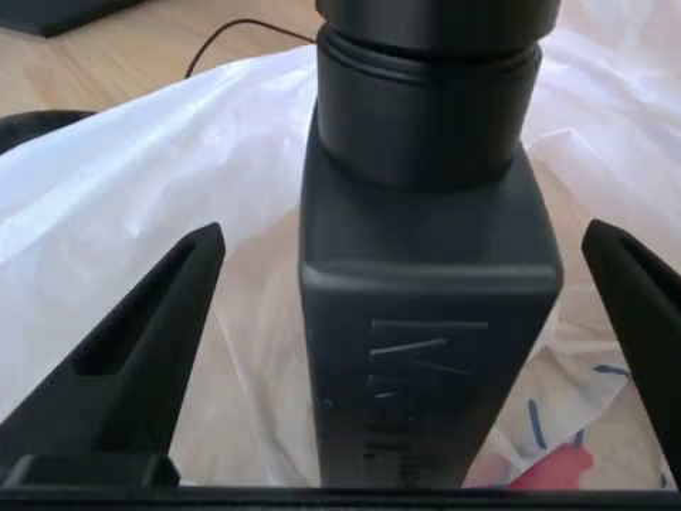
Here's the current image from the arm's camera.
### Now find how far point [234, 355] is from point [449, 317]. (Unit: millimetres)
Best guess: 110 mm.

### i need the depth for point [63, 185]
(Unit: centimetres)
13.4 cm, roughly.

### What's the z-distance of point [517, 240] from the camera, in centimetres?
Approximately 5.9 cm.

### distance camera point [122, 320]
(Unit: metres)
Maybe 0.090 m.

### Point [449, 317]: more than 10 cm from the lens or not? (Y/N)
N

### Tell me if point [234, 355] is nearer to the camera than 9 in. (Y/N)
Y

